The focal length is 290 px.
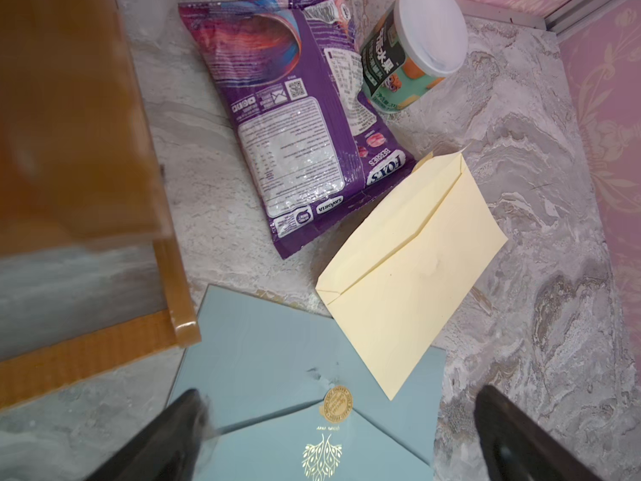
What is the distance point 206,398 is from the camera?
18.6 centimetres

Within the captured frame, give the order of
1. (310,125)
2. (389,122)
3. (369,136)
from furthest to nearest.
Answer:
(389,122) → (369,136) → (310,125)

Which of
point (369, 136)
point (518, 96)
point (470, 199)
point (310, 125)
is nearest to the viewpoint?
point (310, 125)

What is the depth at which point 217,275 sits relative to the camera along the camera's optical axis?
0.197 m

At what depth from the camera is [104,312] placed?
170 mm

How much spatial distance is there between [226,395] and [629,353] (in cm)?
60.2

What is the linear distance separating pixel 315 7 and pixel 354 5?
85mm

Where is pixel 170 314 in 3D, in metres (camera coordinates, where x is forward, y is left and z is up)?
(0.146, 0.073, -0.034)

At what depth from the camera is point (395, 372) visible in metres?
0.242

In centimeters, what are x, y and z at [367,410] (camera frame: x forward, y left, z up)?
(22.9, -3.9, -12.8)

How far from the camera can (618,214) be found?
454 millimetres

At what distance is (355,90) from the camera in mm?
228

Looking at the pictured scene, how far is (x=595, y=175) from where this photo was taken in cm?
46.9

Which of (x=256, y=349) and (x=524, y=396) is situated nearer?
(x=256, y=349)

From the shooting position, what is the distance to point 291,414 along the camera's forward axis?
0.205m

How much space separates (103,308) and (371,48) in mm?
254

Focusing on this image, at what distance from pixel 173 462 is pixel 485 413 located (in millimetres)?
93

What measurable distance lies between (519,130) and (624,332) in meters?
0.354

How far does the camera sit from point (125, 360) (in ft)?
0.495

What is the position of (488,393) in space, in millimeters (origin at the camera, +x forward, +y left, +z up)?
(85, -52, -44)

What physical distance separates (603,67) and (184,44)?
0.615 m

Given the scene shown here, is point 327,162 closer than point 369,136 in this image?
Yes

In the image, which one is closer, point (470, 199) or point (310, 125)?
point (310, 125)
